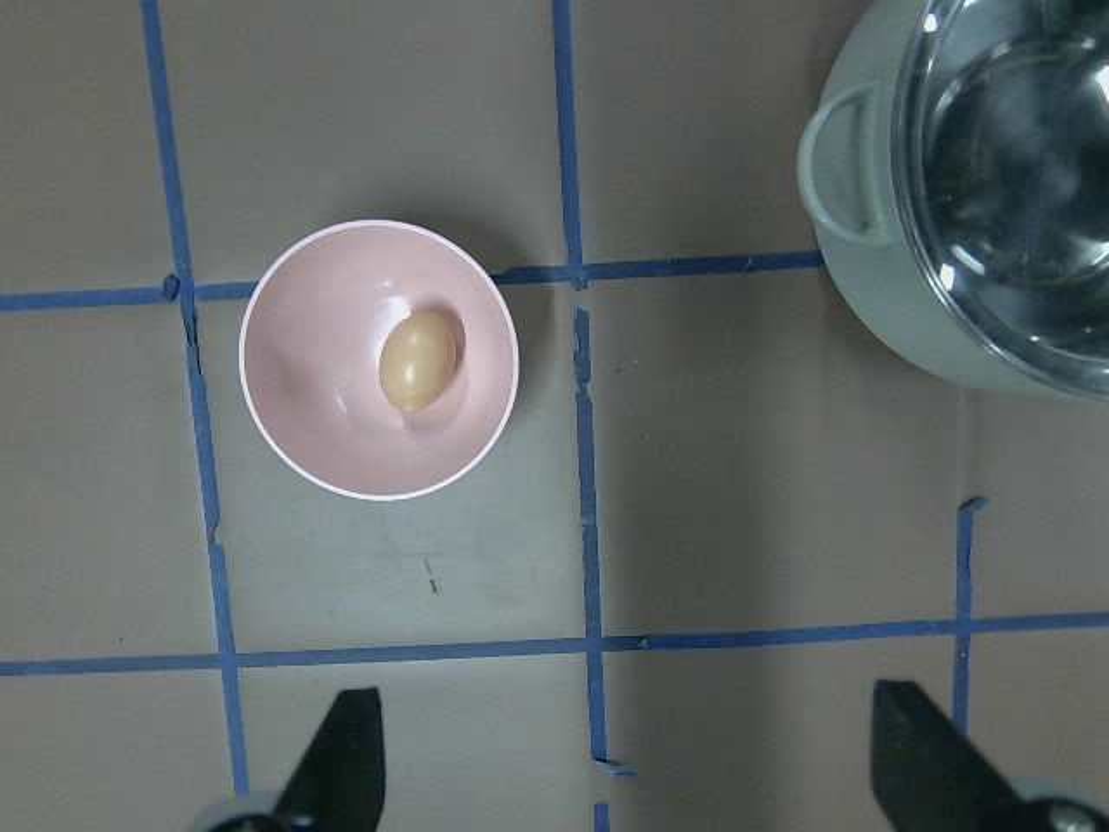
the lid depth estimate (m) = 0.429
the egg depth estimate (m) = 0.456
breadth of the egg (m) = 0.042
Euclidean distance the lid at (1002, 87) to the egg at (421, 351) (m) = 0.345
